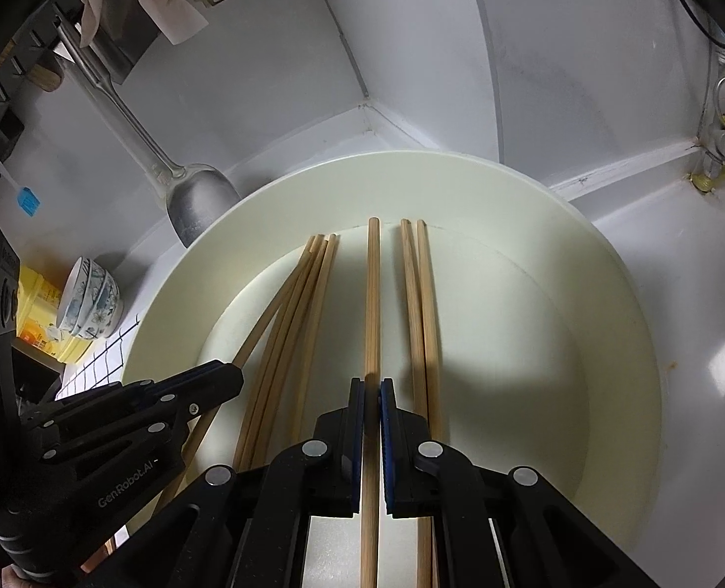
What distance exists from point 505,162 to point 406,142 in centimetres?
14.4

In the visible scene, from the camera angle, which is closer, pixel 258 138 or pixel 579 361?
pixel 579 361

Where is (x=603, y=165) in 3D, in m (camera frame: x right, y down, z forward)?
(0.180, -0.103, 0.161)

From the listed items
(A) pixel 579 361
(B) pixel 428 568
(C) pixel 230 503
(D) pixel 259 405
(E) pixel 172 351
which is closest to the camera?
(C) pixel 230 503

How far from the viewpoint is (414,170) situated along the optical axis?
0.569ft

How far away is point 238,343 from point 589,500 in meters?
0.234

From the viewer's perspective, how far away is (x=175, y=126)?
28.1 centimetres

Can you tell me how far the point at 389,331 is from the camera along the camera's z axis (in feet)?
0.562

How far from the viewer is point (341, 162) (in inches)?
7.32

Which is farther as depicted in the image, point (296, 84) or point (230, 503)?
point (296, 84)

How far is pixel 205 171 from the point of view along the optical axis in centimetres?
28.0

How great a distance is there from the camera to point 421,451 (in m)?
0.073

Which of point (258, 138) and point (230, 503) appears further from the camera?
point (258, 138)

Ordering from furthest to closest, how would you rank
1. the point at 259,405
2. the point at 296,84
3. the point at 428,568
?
the point at 296,84
the point at 259,405
the point at 428,568

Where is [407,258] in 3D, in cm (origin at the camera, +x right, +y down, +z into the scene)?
(2.8, -2.2, 18.9)

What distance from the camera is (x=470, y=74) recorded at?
0.398 ft

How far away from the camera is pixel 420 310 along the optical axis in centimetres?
16.9

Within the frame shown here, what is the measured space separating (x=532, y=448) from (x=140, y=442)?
162mm

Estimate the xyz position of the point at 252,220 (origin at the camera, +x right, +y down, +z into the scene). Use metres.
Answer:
(-0.080, -0.055, 0.209)

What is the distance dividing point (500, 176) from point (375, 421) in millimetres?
132

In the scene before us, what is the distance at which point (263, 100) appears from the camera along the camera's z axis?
0.994ft

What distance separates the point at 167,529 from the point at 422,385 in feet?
0.418
